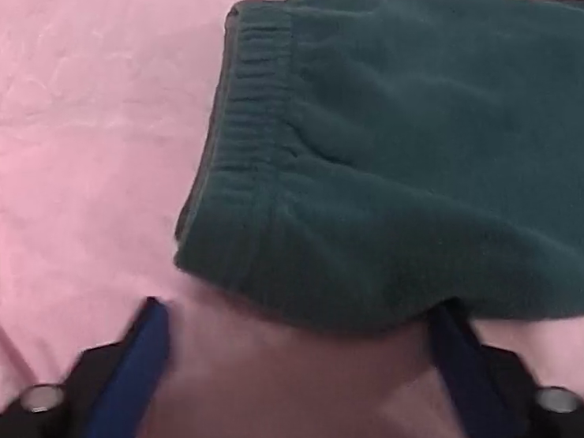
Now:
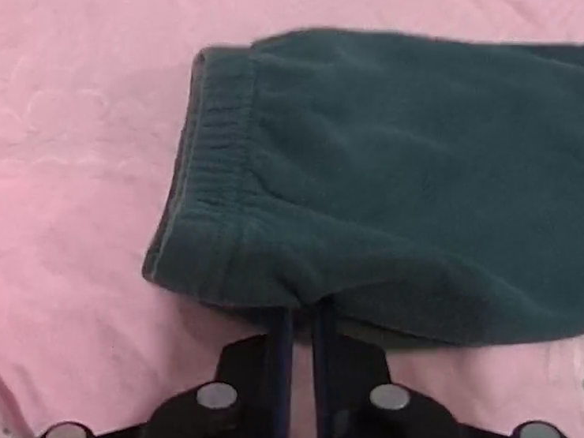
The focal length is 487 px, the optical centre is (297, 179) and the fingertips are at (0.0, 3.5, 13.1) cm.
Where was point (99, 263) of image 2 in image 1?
[128, 229]
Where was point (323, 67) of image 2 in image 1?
[364, 15]
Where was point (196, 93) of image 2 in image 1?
[230, 46]
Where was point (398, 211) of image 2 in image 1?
[445, 167]
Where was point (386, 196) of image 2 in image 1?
[433, 151]
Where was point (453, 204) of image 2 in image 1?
[509, 156]
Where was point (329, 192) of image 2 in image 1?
[374, 143]
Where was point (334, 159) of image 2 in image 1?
[379, 107]
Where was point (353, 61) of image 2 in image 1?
[396, 9]
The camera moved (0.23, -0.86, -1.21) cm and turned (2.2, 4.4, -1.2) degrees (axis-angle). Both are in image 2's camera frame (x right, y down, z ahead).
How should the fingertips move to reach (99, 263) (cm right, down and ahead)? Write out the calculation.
Match in image 1: (128, 229)
Lens distortion: too large to triangulate
Estimated depth ≈ 15.1 cm
Right of the camera ≈ -6.6 cm
Down from the camera ≈ 2.8 cm
Offset = (right, down, depth) − fingertips = (-6.6, 2.8, 15.1) − (0.0, 3.5, 13.1) = (-6.6, -0.7, 2.0) cm
Between the fingers? no
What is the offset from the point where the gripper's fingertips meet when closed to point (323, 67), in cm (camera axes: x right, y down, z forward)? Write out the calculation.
Match in image 1: (364, 15)
Lens distortion: too large to triangulate
Estimated depth ≈ 16.7 cm
Right of the camera = (x − centre x) × depth / focal length = (323 − 297) × 16.7 / 487 = 0.9 cm
Down from the camera = (y − centre y) × depth / focal length = (67 − 179) × 16.7 / 487 = -3.8 cm
Offset = (right, down, depth) − fingertips = (0.9, -3.8, 16.7) − (0.0, 3.5, 13.1) = (0.9, -7.3, 3.6) cm
Between the fingers? no
